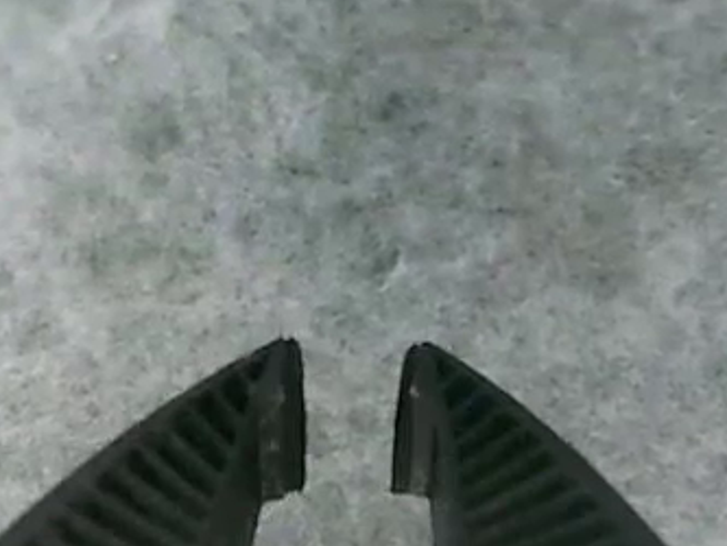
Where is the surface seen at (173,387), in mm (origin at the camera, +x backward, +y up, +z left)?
(-144, -17, 27)

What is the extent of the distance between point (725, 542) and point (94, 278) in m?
0.102

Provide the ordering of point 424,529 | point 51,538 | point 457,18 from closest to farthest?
1. point 51,538
2. point 457,18
3. point 424,529

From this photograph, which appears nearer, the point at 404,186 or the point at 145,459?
the point at 145,459

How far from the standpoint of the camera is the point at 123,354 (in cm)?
14.2

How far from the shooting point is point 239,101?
12.9 centimetres

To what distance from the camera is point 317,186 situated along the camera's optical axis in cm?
13.3

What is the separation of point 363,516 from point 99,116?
70 mm

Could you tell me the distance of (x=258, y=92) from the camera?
129 mm

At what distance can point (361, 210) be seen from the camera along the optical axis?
0.134 metres

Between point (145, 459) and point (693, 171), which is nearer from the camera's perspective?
point (145, 459)

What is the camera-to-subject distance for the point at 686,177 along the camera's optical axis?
0.132 meters

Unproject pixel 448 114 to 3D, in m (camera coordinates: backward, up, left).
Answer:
(-0.130, 0.021, -0.011)

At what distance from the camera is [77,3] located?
4.91 inches

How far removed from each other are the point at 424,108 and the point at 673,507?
72 millimetres

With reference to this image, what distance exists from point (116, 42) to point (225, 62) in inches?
0.56

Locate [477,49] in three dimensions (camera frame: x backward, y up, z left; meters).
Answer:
(-0.127, 0.029, -0.015)

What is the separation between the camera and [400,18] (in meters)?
0.125

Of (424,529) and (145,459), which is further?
(424,529)

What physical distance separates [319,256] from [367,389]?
2.2cm

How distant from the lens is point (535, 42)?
0.414 ft

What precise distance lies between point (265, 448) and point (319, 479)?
3.5 centimetres

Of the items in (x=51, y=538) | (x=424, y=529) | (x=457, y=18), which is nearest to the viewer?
(x=51, y=538)
